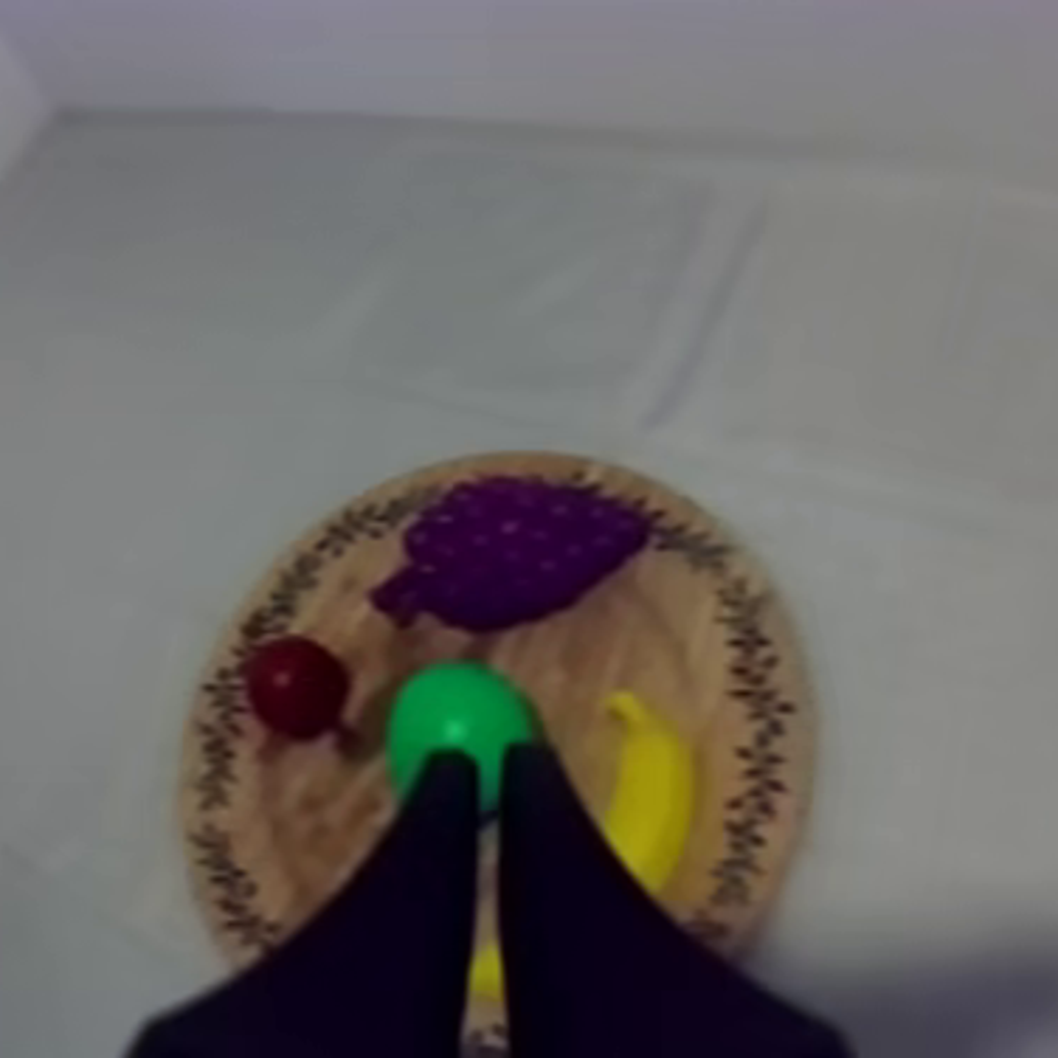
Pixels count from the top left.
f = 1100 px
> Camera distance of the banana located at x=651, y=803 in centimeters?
42.0
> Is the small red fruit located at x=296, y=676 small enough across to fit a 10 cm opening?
Yes.
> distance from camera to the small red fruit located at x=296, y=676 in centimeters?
49.2
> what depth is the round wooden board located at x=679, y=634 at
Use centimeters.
48.6
